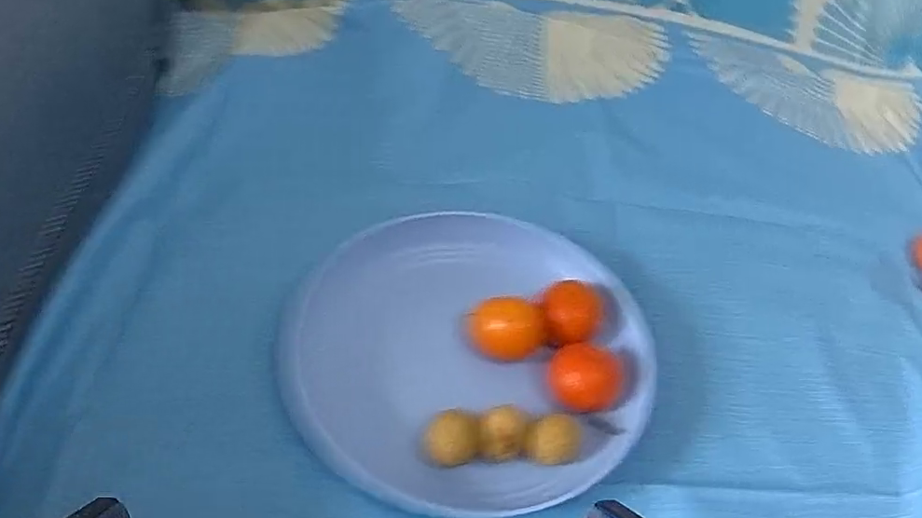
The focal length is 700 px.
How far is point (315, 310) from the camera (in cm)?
38.2
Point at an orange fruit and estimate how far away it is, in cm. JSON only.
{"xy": [508, 327], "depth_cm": 36.5}
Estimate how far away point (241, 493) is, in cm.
34.0
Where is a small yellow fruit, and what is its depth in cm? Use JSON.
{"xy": [555, 441], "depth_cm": 33.1}
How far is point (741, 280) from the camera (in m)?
0.411
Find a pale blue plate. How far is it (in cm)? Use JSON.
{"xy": [373, 352], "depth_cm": 38.2}
